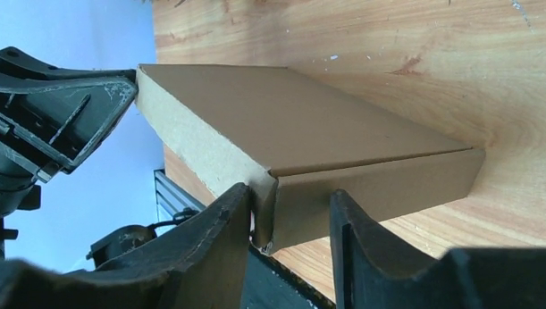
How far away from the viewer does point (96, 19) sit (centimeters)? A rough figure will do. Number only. 72
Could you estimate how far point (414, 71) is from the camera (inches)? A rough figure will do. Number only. 9
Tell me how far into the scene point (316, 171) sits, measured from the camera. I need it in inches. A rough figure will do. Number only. 6
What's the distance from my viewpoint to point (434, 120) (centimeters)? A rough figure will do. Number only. 22
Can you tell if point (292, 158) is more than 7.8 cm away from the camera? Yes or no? Yes
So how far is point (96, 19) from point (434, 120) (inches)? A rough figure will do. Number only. 27
